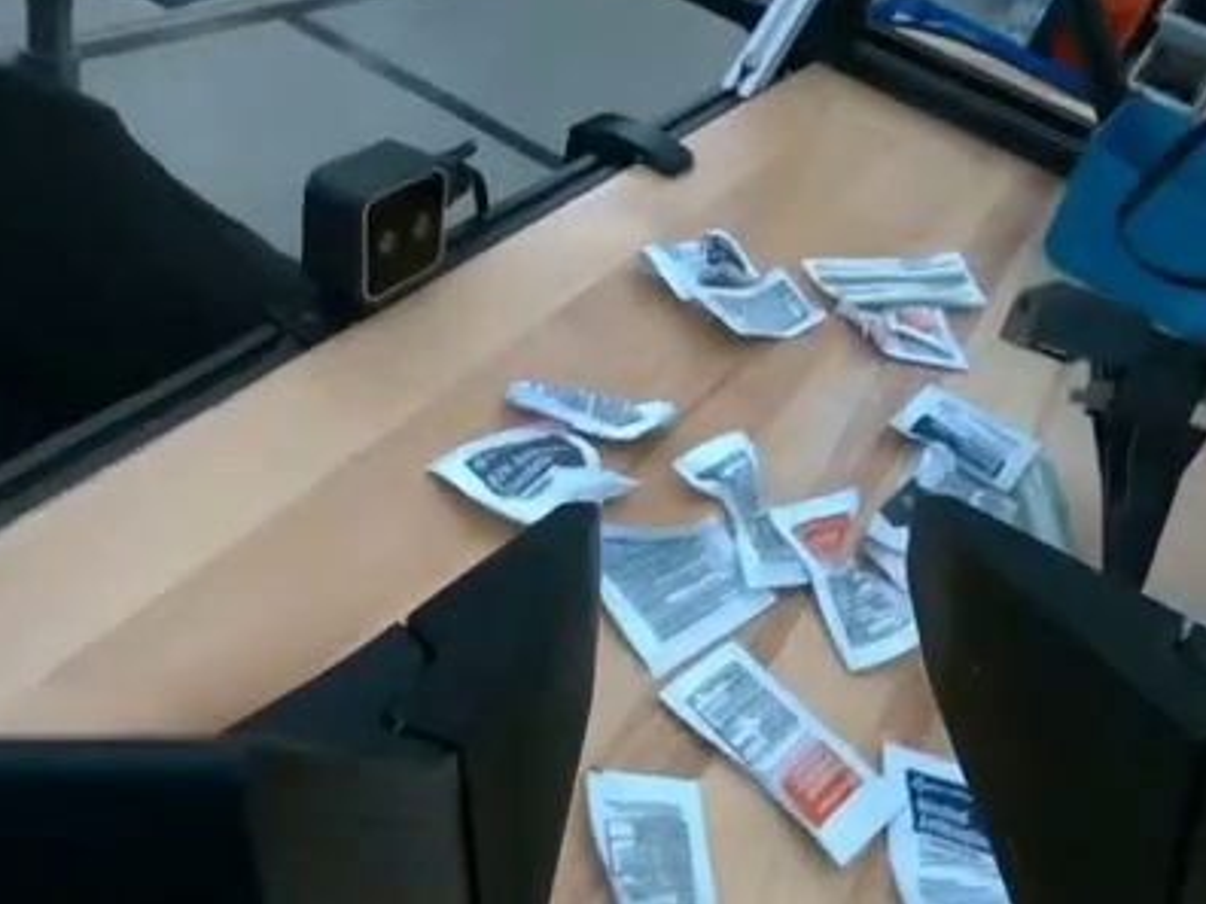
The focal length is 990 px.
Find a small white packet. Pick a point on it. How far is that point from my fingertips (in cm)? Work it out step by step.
Where the fingertips would meet: at (753, 533), depth: about 10.9 cm
Small white packet: at (683, 604), depth: about 29.0 cm
Forward = object depth - fingertip depth = 29.0 - 10.9 = 18.1 cm
Right of the fingertips: about -0.3 cm
Down from the fingertips: about 5.2 cm
Total distance = sqrt(forward^2 + right^2 + down^2) = sqrt(18.1^2 + (-0.3)^2 + 5.2^2) = 18.8 cm
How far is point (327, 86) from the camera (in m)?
2.080
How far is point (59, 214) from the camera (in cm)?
63.3
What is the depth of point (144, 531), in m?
0.266
